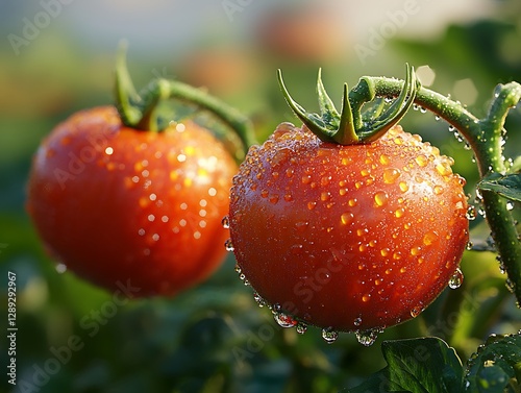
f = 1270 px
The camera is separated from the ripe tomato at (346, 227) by 358 millimeters.
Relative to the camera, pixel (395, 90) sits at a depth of 368 millimeters.
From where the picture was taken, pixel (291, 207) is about 361 millimeters away.
